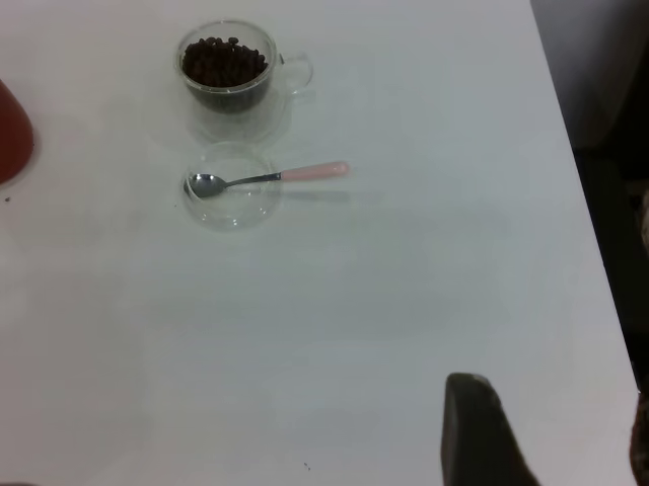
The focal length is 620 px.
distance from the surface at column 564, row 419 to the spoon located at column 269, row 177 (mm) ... 312
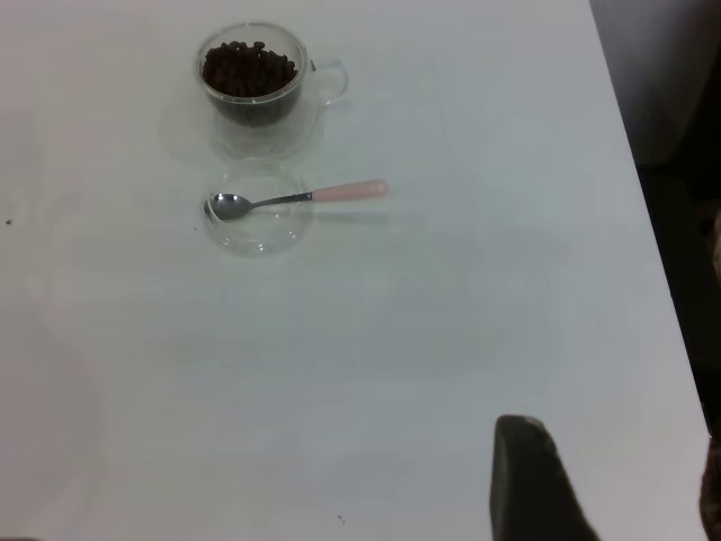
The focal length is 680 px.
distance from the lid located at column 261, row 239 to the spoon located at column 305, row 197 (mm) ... 51
